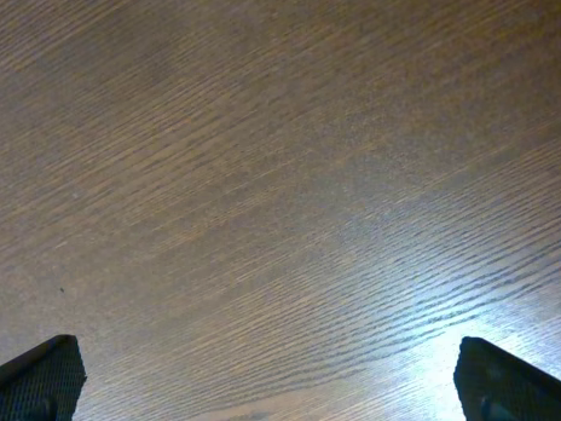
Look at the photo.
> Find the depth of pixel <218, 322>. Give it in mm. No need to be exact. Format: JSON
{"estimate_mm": 259}
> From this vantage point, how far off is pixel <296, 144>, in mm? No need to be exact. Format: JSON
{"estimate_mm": 239}
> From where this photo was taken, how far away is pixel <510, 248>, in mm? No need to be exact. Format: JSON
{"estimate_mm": 253}
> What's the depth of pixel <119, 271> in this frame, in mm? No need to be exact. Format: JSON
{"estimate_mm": 251}
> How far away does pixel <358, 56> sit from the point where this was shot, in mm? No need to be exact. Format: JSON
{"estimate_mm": 231}
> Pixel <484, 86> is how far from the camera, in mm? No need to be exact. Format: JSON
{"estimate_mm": 235}
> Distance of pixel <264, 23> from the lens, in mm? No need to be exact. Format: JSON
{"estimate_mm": 227}
